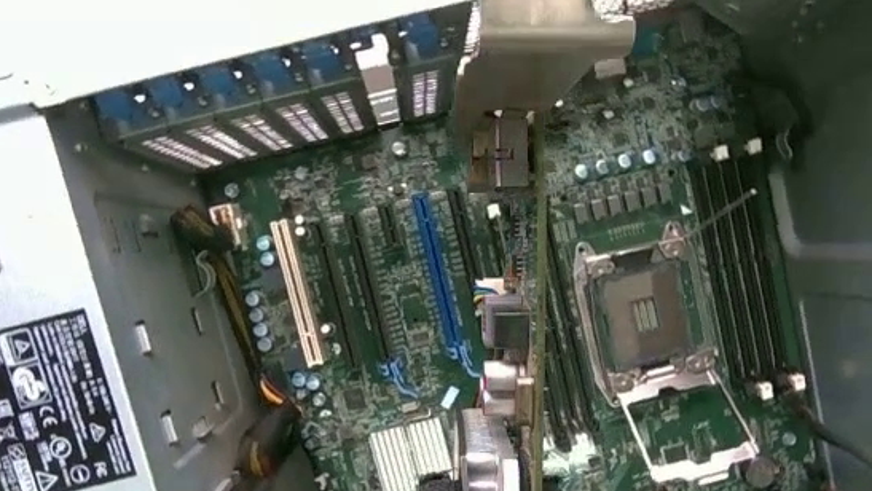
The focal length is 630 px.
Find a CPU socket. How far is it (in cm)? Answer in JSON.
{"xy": [643, 349], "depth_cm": 37.9}
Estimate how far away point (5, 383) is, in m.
0.23
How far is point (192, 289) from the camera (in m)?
0.32
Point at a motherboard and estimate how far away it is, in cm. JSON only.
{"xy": [375, 265], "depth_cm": 37.0}
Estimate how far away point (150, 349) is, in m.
0.25
